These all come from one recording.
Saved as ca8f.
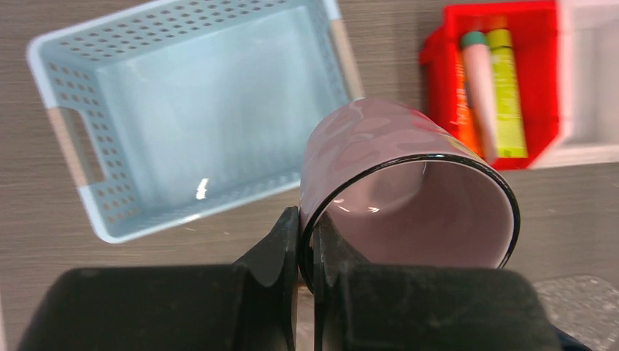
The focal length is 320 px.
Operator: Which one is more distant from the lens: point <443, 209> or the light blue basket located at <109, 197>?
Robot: the light blue basket located at <109, 197>
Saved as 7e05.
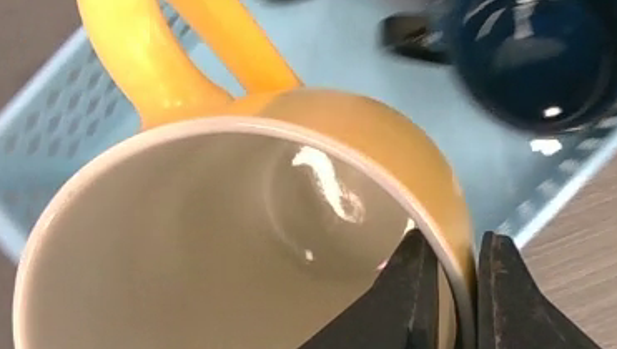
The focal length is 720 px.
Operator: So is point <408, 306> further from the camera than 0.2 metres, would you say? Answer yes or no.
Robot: no
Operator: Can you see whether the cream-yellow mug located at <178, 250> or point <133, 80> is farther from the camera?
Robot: the cream-yellow mug located at <178, 250>
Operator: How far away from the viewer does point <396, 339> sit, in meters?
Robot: 0.085 metres
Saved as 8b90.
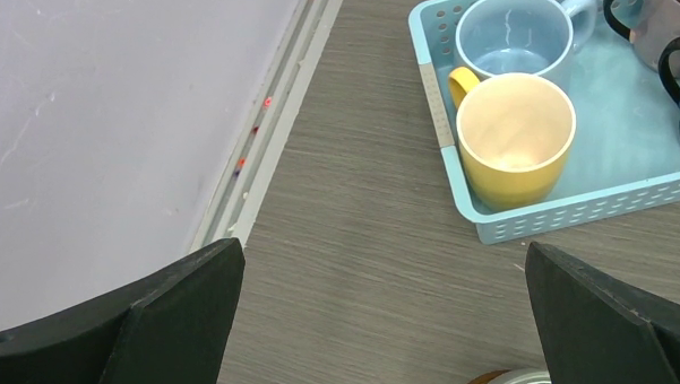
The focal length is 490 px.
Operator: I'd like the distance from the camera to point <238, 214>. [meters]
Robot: 0.504 metres
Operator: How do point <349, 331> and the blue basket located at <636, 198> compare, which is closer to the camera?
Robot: the blue basket located at <636, 198>
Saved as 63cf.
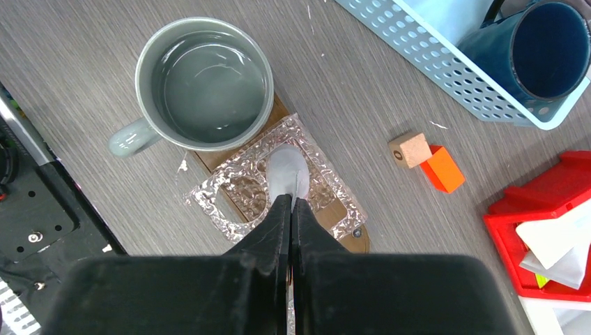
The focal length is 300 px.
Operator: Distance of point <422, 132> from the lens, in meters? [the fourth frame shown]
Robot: 0.323 metres
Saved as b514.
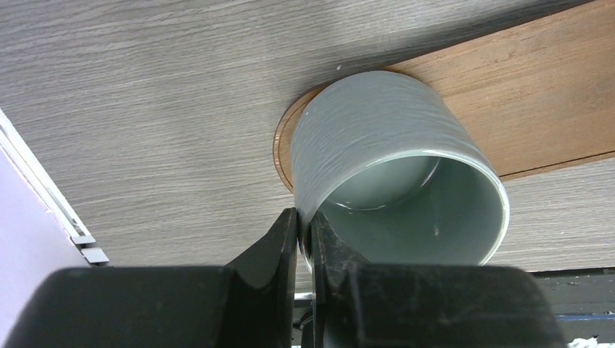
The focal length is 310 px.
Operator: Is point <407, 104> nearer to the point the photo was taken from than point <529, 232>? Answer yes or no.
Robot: yes
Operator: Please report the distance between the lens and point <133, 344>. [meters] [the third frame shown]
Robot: 0.091 metres
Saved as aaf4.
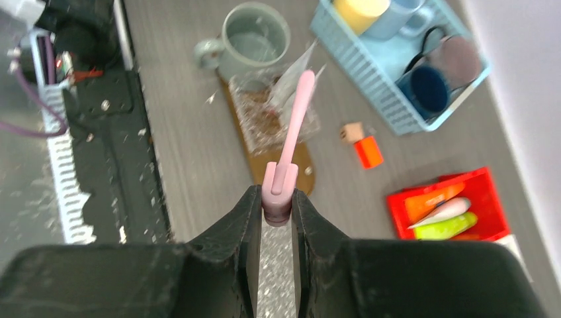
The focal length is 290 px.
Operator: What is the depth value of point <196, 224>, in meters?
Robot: 0.434 metres
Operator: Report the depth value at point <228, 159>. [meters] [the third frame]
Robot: 0.561 metres
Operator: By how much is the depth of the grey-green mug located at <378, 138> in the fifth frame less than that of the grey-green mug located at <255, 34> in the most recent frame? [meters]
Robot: 0.337 metres
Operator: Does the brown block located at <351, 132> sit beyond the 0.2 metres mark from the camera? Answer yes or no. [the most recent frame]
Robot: yes
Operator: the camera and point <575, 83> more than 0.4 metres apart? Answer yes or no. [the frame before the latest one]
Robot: no
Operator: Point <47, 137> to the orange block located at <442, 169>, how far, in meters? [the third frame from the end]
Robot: 0.411 metres
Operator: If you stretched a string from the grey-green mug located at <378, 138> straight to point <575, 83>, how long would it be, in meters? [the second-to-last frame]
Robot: 0.147 metres
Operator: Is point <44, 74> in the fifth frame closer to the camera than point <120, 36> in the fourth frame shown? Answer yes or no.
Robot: yes
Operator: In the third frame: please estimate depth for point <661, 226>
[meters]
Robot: 0.365 metres
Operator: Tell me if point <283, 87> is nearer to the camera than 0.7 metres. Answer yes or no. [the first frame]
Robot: yes
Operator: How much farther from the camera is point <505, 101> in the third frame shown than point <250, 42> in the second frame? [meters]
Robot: 0.168 metres
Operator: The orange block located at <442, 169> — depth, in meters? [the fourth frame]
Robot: 0.336 metres
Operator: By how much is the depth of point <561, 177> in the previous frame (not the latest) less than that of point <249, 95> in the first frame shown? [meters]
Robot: 0.146 metres
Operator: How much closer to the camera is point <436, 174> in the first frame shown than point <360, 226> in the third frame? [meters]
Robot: 0.263 metres
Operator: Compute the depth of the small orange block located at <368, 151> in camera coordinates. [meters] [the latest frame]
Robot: 0.500 metres
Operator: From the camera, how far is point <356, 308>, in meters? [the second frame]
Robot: 0.099 metres
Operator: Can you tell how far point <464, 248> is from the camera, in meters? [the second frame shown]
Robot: 0.128 metres
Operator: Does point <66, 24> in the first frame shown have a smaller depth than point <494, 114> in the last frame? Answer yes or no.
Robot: yes
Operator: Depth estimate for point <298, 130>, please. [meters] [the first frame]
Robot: 0.394 metres
